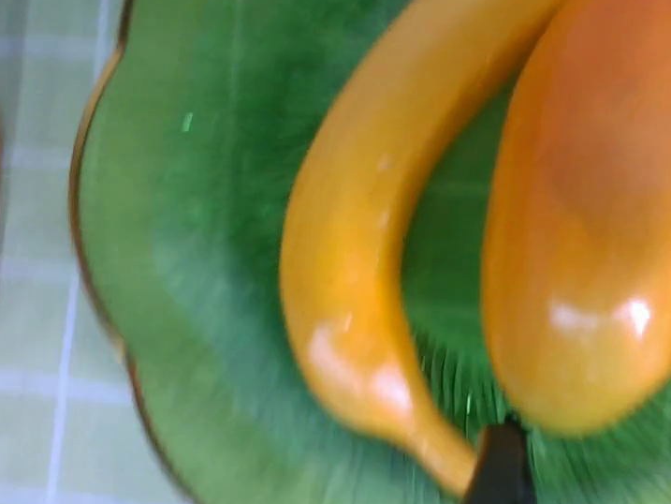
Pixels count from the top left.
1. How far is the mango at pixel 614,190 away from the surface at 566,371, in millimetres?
44
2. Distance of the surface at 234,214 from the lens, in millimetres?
271
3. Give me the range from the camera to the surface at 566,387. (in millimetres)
199
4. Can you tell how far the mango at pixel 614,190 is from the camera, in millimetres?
190
